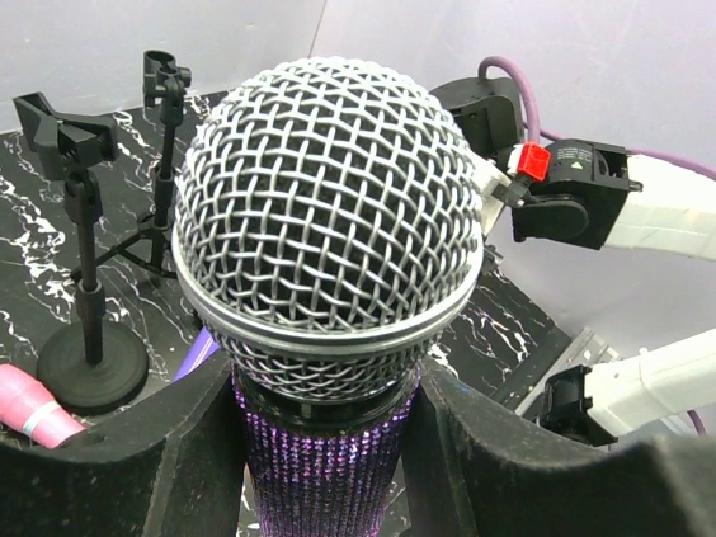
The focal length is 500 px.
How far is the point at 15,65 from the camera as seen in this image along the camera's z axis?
62.9 centimetres

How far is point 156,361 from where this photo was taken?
545 millimetres

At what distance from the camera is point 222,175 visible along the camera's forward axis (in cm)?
7.0

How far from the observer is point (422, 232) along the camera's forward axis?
0.233ft

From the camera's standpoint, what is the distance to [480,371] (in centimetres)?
71.3

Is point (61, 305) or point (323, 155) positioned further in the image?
point (61, 305)

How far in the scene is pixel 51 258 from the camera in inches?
22.72

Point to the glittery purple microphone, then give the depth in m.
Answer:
(328,220), 0.067 m

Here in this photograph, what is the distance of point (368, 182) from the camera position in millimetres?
68

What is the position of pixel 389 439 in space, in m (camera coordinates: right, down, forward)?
(0.005, 0.026, 0.074)

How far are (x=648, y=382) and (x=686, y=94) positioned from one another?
36.4 cm

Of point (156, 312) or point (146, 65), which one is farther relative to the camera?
point (156, 312)

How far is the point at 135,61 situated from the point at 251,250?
0.822 meters

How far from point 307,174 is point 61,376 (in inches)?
20.57

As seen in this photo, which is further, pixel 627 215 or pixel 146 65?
pixel 146 65

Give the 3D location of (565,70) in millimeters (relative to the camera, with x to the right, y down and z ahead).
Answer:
(286, -273, 708)

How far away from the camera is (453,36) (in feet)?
2.634

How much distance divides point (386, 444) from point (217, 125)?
0.174ft
